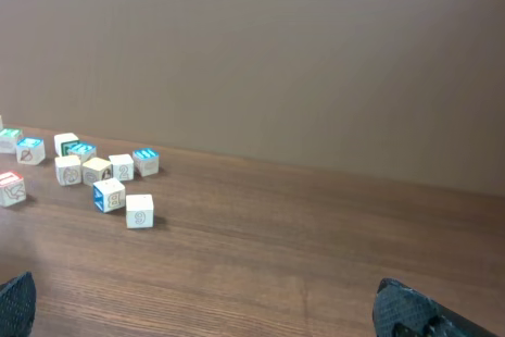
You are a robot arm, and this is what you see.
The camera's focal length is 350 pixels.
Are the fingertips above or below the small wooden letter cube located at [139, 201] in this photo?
Below
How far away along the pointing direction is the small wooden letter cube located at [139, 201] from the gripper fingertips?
290 millimeters
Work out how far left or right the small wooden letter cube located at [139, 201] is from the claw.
Left: 79 millimeters
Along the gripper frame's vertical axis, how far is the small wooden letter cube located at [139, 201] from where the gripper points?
Down: 140 millimeters
